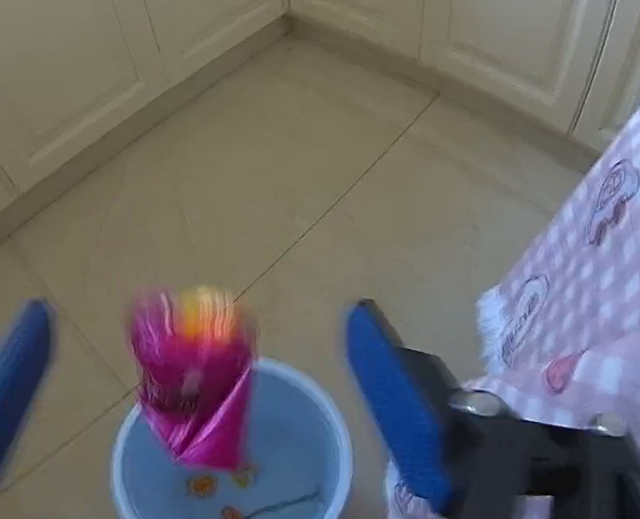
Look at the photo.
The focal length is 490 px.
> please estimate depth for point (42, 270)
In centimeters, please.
The depth is 89.1 centimeters.
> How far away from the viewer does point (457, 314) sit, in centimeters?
Depth: 85.2 centimeters.
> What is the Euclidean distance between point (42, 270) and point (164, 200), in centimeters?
It's about 30.3 centimeters.
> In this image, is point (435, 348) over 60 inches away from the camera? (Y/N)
N
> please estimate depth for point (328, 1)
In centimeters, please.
That's 113.5 centimeters.
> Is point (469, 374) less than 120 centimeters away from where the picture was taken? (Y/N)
Y
